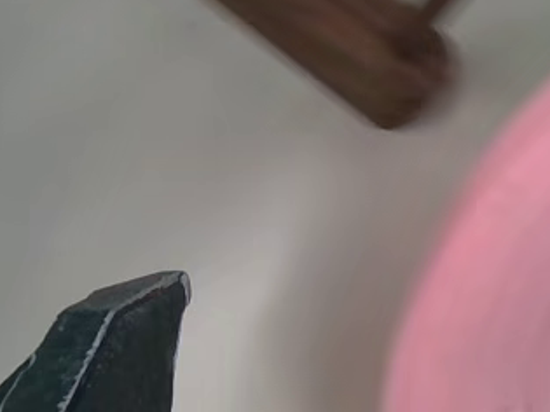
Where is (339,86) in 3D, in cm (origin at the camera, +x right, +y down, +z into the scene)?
(1.8, -3.2, 18.6)

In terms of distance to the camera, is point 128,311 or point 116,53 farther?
point 116,53

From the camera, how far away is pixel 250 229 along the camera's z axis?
0.580 ft

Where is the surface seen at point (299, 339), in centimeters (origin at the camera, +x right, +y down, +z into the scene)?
(0.6, 3.2, 16.8)

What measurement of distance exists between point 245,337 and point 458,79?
0.097 meters

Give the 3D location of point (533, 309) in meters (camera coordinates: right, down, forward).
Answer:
(0.059, 0.024, 0.153)

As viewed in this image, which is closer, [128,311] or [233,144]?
[128,311]

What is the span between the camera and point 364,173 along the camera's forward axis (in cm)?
18.6

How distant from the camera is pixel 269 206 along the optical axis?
18.0cm

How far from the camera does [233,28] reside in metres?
0.193

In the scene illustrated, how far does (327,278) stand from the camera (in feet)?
0.572

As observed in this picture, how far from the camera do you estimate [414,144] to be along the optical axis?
0.190 metres

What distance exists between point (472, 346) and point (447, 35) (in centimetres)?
9.8

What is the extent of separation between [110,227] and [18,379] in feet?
0.331

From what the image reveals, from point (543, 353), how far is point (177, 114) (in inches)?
4.24

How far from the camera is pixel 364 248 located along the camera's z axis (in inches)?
7.02

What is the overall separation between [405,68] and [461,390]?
8.2 centimetres

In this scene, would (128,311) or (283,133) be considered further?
(283,133)

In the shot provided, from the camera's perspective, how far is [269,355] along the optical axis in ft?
0.545

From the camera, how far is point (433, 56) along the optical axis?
18.2cm
